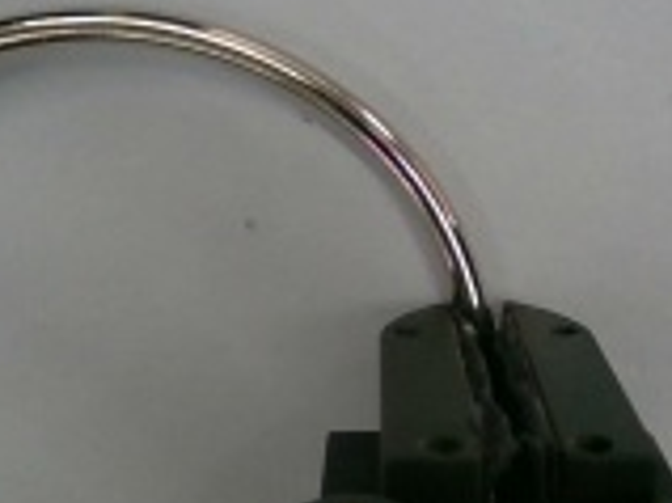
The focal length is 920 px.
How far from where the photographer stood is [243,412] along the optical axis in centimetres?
10.9

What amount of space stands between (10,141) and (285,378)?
0.041m

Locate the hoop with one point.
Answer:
(137, 48)

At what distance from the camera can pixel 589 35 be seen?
0.100 m

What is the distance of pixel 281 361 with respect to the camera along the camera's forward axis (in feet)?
0.354

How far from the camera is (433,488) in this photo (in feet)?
0.231

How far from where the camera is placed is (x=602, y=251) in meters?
0.104

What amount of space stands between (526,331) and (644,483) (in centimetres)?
2.4

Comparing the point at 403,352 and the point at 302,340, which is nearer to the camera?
the point at 403,352

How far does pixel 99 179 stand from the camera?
106mm

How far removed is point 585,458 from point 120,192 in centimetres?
6.1

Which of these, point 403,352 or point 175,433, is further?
point 175,433

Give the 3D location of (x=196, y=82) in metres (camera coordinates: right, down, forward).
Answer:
(-0.015, -0.018, 0.104)

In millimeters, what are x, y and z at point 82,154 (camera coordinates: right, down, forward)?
(-28, -11, 106)

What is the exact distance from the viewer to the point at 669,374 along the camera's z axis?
0.345ft

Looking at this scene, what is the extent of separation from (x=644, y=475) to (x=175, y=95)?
6.4 cm

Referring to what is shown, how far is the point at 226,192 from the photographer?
4.15 inches
